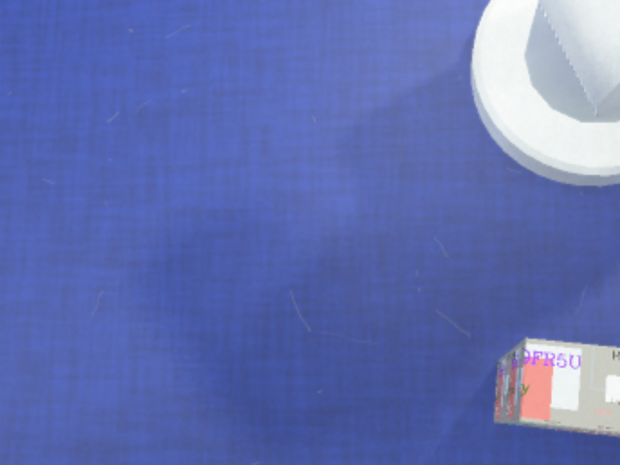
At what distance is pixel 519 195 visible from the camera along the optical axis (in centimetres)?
61.1

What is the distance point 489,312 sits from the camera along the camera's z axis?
1.968 feet

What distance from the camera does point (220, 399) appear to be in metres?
0.608

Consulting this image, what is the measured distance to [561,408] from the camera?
42.4 cm

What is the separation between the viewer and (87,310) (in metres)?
0.628
